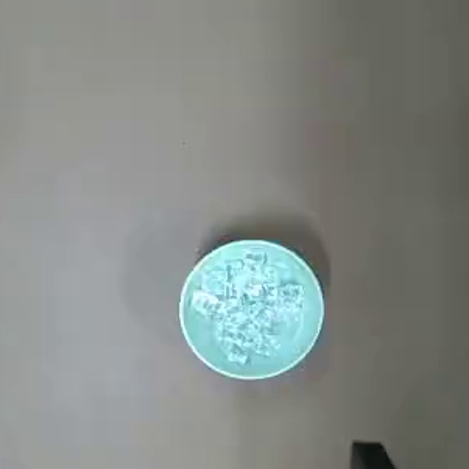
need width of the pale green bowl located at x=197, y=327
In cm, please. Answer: Roughly 13.7 centimetres
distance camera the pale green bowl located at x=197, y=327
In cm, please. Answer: Roughly 59.6 centimetres
